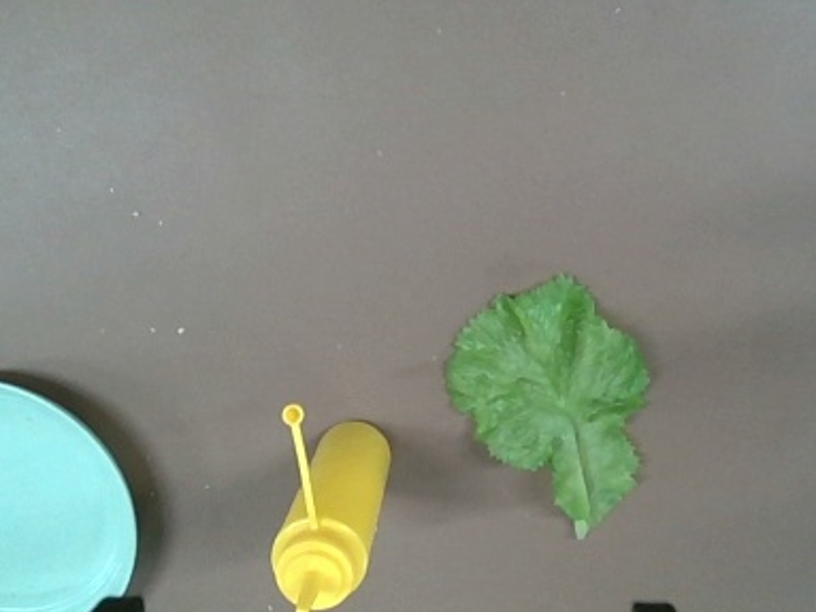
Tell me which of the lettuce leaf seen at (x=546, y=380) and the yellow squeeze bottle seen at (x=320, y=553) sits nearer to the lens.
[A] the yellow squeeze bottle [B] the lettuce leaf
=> A
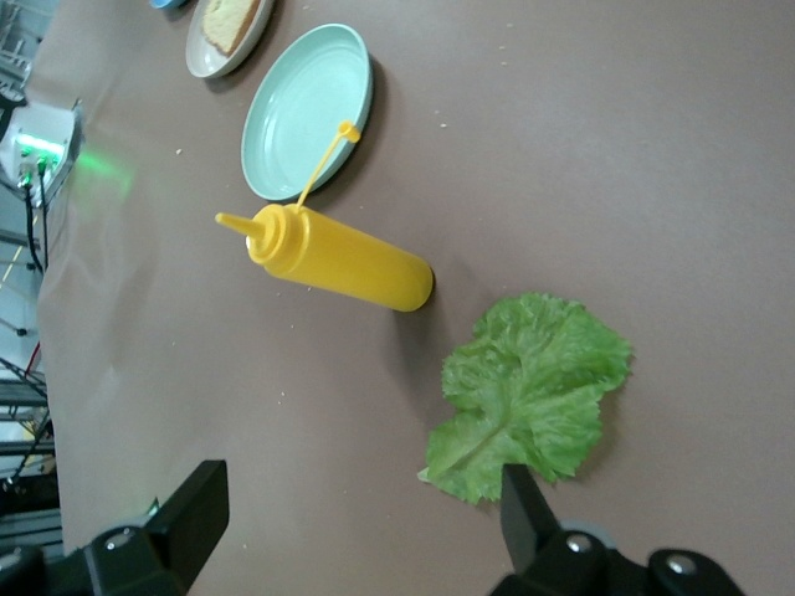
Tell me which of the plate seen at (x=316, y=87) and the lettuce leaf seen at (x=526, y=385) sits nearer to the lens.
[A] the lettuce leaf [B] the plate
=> A
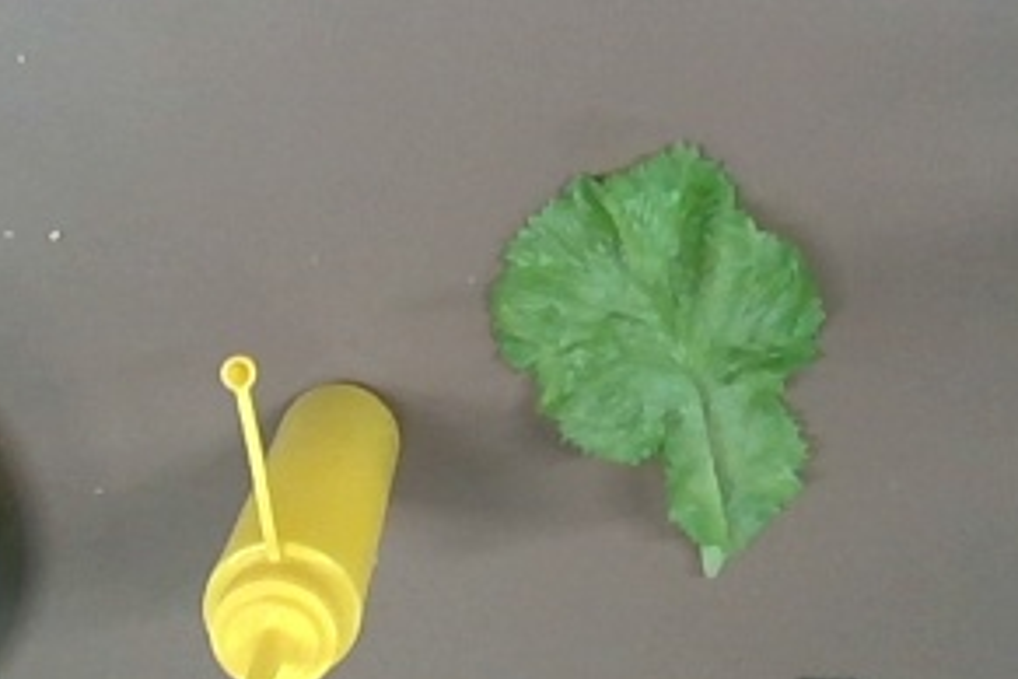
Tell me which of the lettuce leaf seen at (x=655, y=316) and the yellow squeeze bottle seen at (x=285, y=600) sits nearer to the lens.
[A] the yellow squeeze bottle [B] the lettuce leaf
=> A
